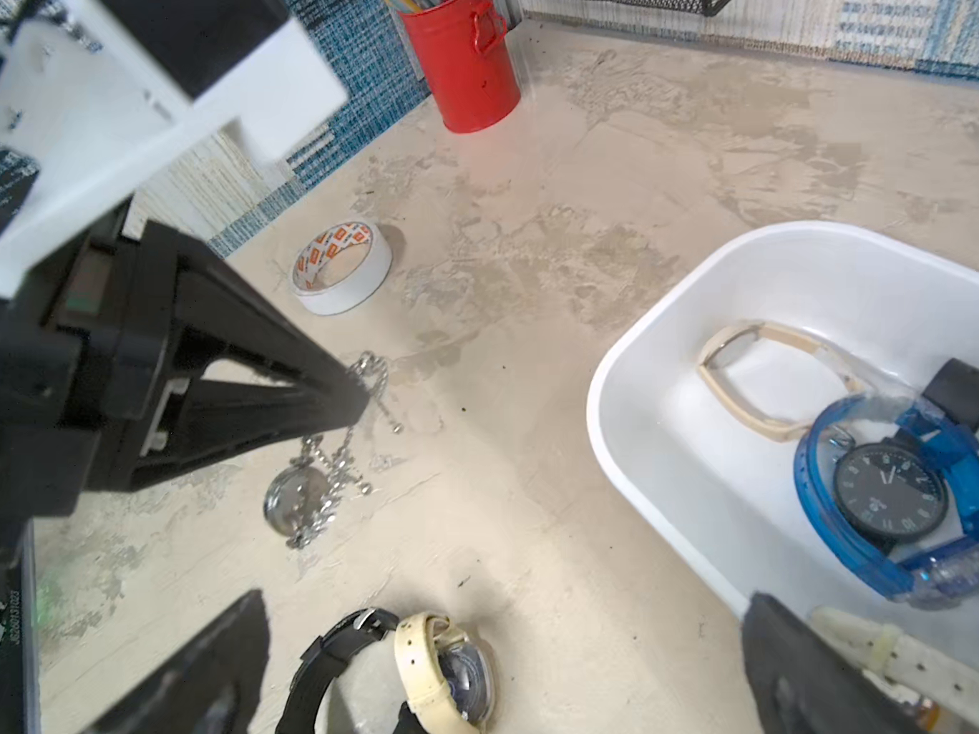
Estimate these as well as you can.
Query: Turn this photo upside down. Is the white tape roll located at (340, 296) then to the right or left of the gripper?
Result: Right
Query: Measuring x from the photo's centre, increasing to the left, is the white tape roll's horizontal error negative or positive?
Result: Positive
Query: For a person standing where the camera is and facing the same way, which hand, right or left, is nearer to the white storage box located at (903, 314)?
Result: Right
